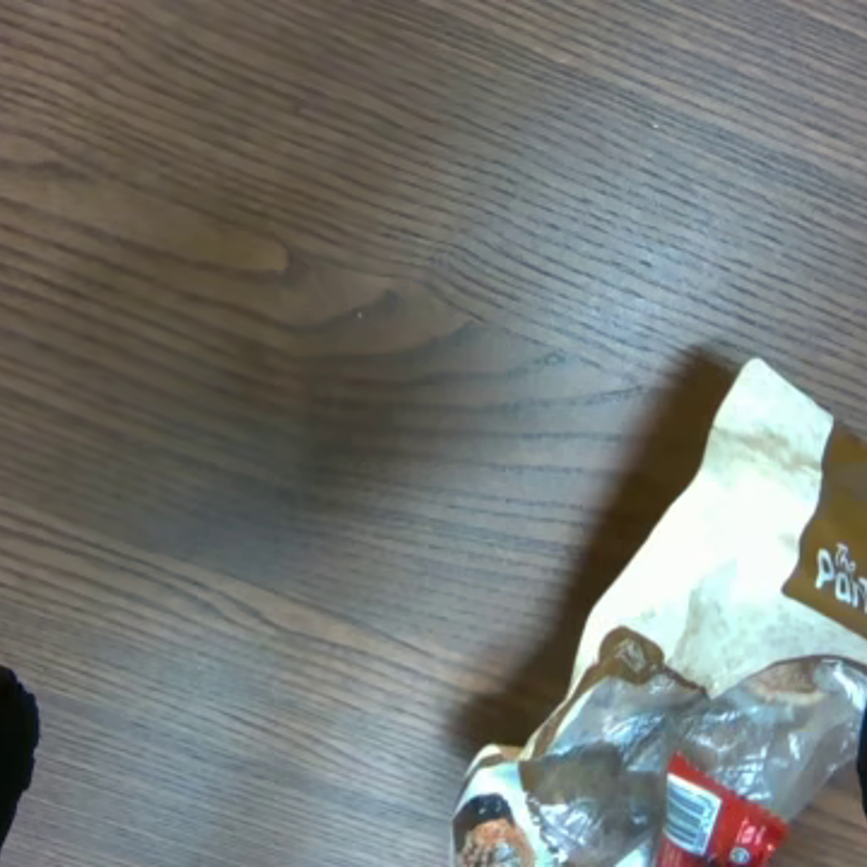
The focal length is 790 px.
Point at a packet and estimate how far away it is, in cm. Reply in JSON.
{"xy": [810, 576], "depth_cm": 25.6}
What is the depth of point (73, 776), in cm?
31.5
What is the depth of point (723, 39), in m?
0.260
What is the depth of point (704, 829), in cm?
27.2
